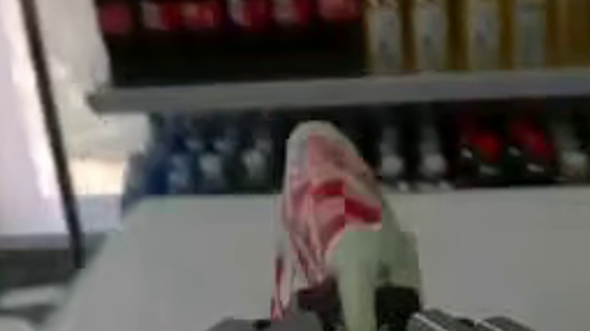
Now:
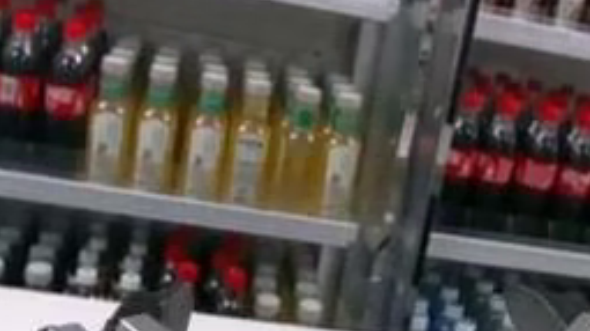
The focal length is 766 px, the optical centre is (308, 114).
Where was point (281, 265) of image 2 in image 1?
[579, 121]
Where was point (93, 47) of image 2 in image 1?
out of view
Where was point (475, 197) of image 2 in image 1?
out of view
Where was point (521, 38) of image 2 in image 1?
out of view
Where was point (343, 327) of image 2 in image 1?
out of view
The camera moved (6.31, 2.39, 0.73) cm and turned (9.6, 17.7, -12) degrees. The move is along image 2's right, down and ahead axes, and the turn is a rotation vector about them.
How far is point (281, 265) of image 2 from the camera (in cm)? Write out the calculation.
Same point in image 1: (579, 121)
Lens distortion: small
Without the rotation = (579, 121) rotated by (-9.6, -17.7, 12) degrees = (316, 277)
Disparity in x = 316 − 281 = 35 px
Pixels from centre = 316 − 308 = 8 px
Depth = (focal length × move right − pixels from centre × move ahead) ÷ disparity = (766 × 6.31 − 8 × 0.73) ÷ 35 = (4833.46 − 5.84) ÷ 35 = 4827.62 ÷ 35 = 137.9 cm
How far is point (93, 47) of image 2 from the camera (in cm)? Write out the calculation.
Same point in image 1: out of view, so can't triangulate
Depth ≈ 117.9 cm
